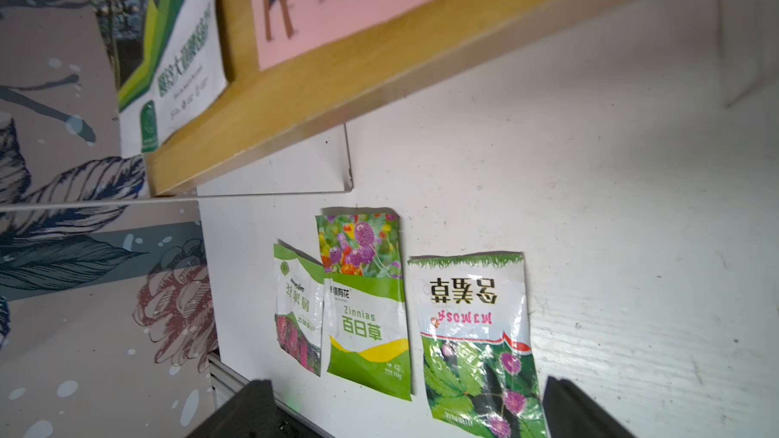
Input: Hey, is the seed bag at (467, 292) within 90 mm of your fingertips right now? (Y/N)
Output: N.
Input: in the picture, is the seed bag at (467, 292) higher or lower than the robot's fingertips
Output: Higher.
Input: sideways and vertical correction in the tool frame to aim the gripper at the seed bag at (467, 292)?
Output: Right: 48 mm, down: 62 mm.
